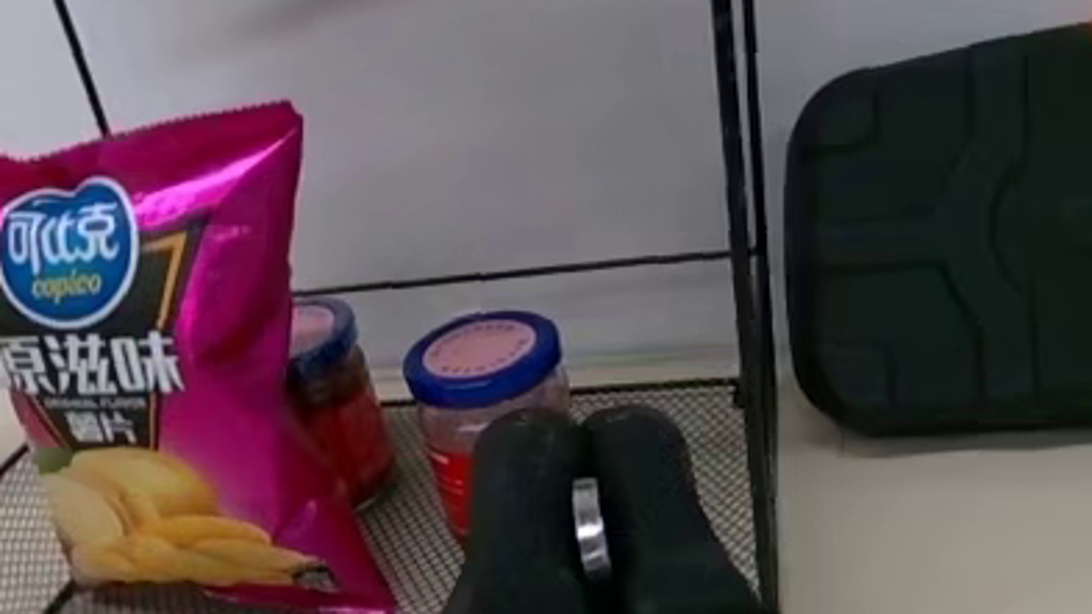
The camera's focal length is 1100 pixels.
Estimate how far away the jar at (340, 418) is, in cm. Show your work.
Real span ≈ 9.3 cm
Endpoints: (306, 302), (366, 504)
Apparent span = √((366 - 306)² + (504 - 302)²) = 211 px
Depth = focal length · real span / apparent span = 1100 · 9.3 / 211 = 48.5 cm
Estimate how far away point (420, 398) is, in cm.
40.7
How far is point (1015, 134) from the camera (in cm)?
40.2
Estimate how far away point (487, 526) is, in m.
0.087
